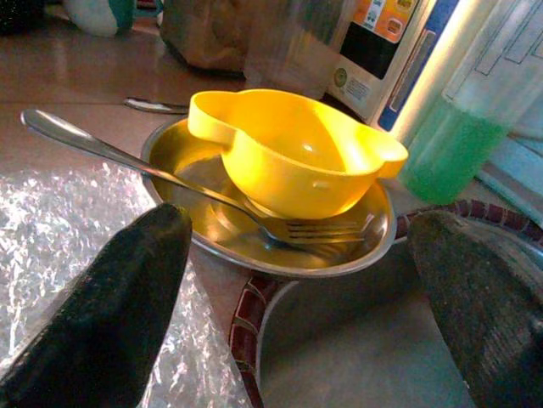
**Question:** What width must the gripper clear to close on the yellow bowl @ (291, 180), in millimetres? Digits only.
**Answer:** 115

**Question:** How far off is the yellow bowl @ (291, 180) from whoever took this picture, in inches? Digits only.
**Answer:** 7.3

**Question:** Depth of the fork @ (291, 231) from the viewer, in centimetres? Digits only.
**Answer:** 21.6

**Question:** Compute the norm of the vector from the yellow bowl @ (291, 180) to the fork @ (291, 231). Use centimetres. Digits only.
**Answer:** 4.3

